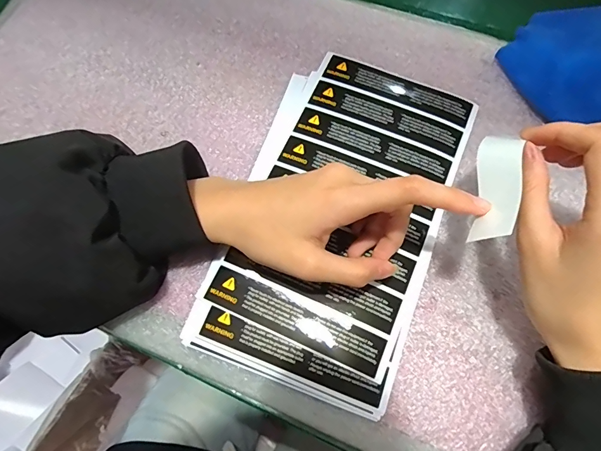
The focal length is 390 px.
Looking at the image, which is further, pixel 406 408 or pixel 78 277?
pixel 406 408

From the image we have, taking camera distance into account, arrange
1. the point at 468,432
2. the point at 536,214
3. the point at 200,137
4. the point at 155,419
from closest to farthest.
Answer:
the point at 536,214 < the point at 468,432 < the point at 200,137 < the point at 155,419

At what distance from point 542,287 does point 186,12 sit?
0.342 meters

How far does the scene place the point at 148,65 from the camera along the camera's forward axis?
1.084 feet

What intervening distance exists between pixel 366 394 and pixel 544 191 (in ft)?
0.501

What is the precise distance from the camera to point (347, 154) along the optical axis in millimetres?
291

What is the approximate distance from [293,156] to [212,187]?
77 millimetres

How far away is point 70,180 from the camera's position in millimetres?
201

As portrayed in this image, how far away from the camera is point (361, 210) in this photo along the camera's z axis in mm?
211

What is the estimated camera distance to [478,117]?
0.305 metres

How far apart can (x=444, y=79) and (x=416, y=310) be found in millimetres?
188

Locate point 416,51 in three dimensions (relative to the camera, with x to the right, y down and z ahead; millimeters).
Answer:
(96, -144, 322)

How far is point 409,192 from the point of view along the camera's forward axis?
0.200 m

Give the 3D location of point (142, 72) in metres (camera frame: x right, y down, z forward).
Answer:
(-0.134, -0.130, 0.329)

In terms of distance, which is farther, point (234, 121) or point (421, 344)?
point (234, 121)

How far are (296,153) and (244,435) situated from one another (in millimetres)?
362

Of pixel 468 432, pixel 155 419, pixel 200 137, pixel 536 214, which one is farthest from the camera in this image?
pixel 155 419

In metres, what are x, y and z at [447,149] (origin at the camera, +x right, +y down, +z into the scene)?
(0.111, -0.058, 0.293)

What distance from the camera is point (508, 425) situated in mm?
233

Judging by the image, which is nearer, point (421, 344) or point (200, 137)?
point (421, 344)

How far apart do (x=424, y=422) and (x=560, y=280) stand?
114 mm

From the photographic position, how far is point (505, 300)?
0.848ft

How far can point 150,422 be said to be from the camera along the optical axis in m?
0.454
